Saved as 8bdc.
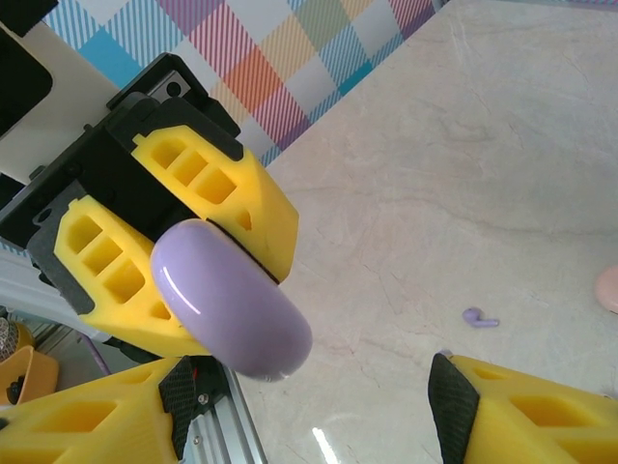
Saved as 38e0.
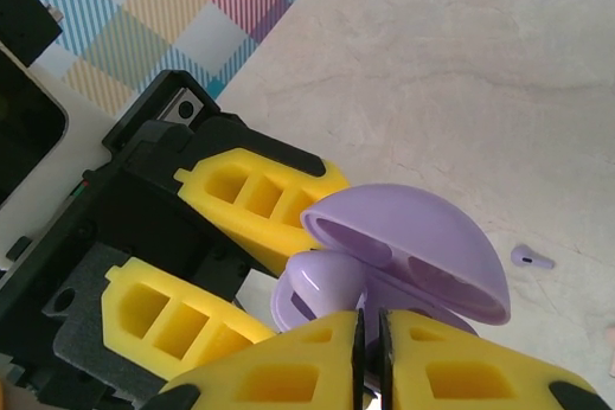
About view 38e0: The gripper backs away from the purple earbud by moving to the left.
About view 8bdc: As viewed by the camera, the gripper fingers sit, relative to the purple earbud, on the left.
